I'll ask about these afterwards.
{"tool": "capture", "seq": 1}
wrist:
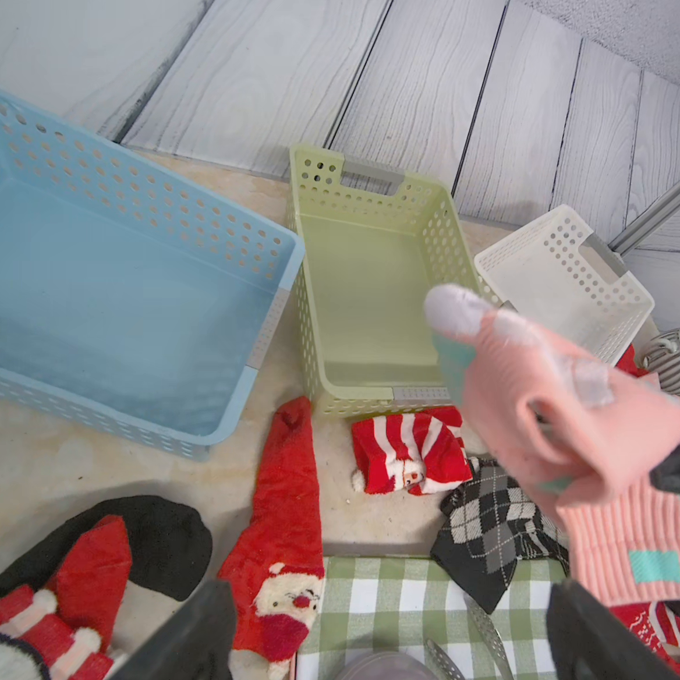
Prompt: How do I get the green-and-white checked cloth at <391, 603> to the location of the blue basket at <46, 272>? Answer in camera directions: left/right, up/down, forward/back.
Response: left: 31cm, up: 27cm and forward: 1cm

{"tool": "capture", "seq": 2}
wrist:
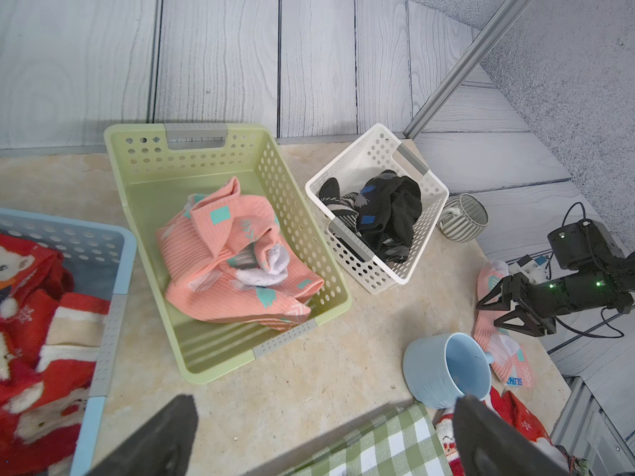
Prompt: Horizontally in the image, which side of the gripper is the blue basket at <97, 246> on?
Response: left

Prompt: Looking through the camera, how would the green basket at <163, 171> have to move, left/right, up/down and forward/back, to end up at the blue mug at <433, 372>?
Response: right: 38cm, down: 27cm and forward: 0cm

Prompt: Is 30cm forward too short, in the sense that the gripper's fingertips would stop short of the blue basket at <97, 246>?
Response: no

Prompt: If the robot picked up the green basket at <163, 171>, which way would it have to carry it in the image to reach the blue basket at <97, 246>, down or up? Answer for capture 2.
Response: down

